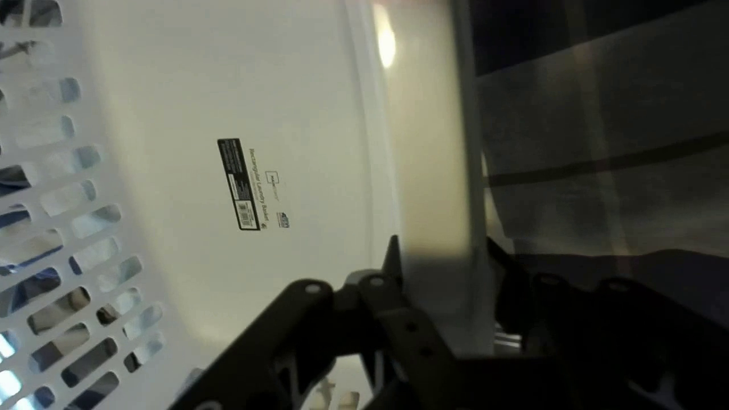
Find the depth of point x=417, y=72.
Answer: 12.4 cm
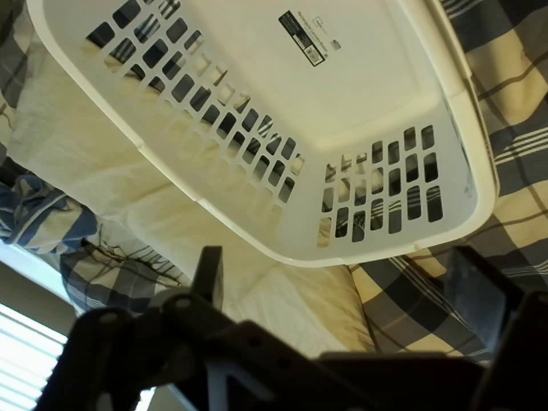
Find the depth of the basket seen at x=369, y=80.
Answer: 73.1 cm
